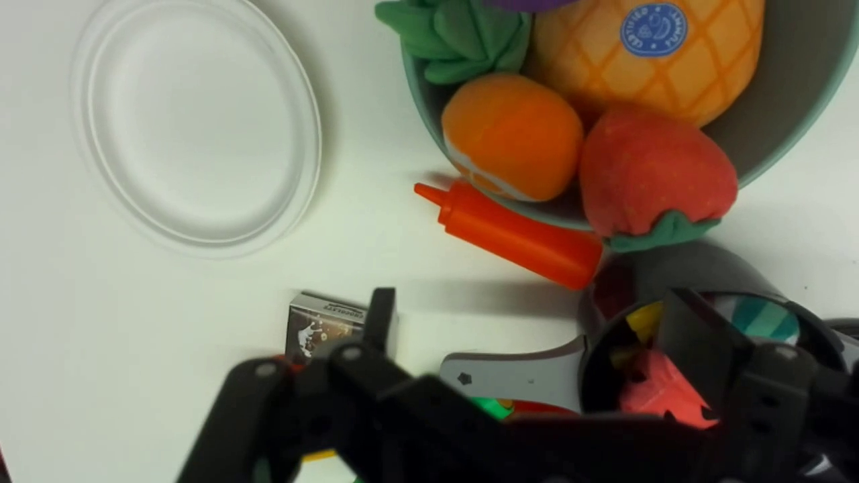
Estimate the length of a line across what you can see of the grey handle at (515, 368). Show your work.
Physical size ≈ 7.2 cm
Edges: (440, 364), (578, 373)
Apparent size = √((578 - 440)² + (373 - 364)²) = 138 px
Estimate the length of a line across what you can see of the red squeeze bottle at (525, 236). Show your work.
Physical size ≈ 11.6 cm
Edges: (415, 186), (597, 269)
Apparent size = √((597 - 415)² + (269 - 186)²) = 200 px
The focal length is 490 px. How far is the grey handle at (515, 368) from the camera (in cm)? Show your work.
Distance from the camera = focal length · physical size / apparent size = 490 · 7.2 / 138 = 25.6 cm
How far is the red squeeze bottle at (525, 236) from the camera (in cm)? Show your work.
Distance from the camera = focal length · physical size / apparent size = 490 · 11.6 / 200 = 28.4 cm
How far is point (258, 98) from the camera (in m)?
0.313
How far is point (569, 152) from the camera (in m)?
0.187
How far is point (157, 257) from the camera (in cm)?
37.4
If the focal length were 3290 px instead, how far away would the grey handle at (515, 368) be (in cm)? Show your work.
Distance from the camera = focal length · physical size / apparent size = 3290 · 7.2 / 138 = 171.7 cm
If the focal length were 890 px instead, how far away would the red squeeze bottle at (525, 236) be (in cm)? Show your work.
Distance from the camera = focal length · physical size / apparent size = 890 · 11.6 / 200 = 51.6 cm
